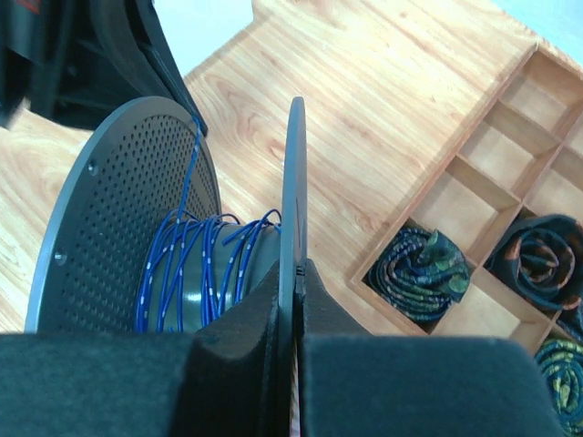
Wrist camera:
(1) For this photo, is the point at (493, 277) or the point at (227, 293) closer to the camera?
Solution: The point at (227, 293) is in front.
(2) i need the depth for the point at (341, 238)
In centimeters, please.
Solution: Its depth is about 42.7 cm.
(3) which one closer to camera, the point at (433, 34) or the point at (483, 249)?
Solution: The point at (483, 249) is nearer.
